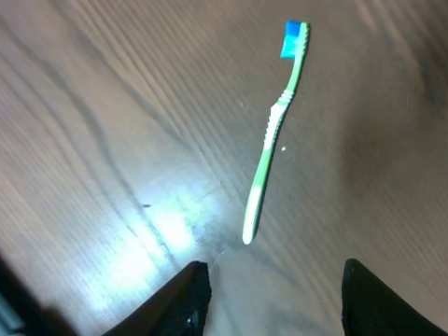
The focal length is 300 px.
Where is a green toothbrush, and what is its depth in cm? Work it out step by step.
Pixel: (297, 28)
Opposite edges: (251, 241), (299, 22)
Size in pixels = √((299 − 251)² + (241 − 22)²) = 224 px
Actual size ≈ 18.8 cm
Distance from the camera = focal length × actual size ÷ size in pixels = 300 × 18.8 ÷ 224 = 25.2 cm
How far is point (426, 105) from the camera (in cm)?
25.1
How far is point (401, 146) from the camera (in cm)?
25.4
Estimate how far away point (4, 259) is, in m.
0.28
